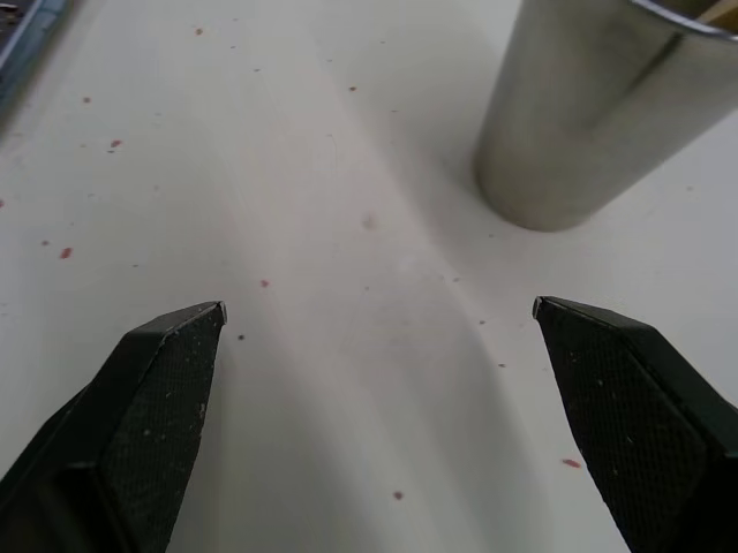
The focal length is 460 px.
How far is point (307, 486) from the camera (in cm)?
11.4
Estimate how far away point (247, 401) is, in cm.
12.1
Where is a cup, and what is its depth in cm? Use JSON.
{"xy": [587, 126], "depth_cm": 10.5}
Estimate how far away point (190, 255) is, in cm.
13.9
